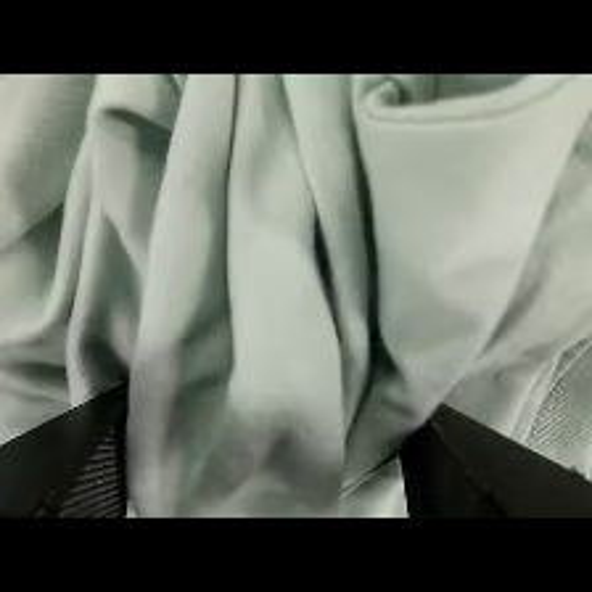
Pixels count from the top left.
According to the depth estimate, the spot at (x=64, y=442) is 86mm from the camera.
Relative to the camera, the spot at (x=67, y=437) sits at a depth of 88mm.
